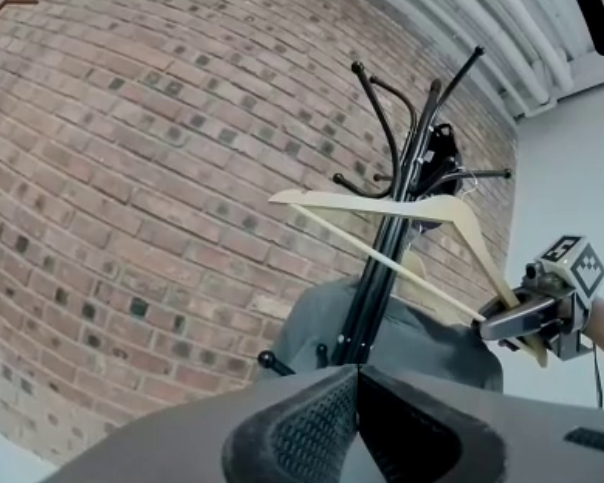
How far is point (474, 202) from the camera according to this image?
2.818ft

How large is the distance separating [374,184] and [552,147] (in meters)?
1.266

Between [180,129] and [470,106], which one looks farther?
[470,106]

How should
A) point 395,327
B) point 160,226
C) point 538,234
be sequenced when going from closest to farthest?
point 395,327 < point 160,226 < point 538,234

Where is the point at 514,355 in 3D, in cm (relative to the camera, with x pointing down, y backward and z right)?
(52.6, -71.0, 93.9)

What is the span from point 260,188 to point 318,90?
0.377 meters

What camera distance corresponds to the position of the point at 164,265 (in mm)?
540

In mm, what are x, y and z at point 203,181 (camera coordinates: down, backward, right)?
(-147, -578, -247)

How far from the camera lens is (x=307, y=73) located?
676 millimetres

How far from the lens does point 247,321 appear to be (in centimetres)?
57.8

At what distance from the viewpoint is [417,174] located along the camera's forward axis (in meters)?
0.397

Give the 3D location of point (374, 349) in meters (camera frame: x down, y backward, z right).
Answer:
(0.192, -0.375, 0.122)

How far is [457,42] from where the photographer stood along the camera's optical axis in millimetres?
898

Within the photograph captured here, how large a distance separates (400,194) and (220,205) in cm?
42.4

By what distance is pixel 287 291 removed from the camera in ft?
2.007

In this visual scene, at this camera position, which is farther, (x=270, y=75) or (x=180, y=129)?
(x=270, y=75)

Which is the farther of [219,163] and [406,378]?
[219,163]

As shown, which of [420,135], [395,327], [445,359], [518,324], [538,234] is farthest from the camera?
[538,234]

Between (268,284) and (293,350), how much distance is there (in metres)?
0.184

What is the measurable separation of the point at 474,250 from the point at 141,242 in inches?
26.36

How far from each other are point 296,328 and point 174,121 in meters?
0.599

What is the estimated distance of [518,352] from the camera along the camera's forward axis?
703 mm

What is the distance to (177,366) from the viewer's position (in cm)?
52.2
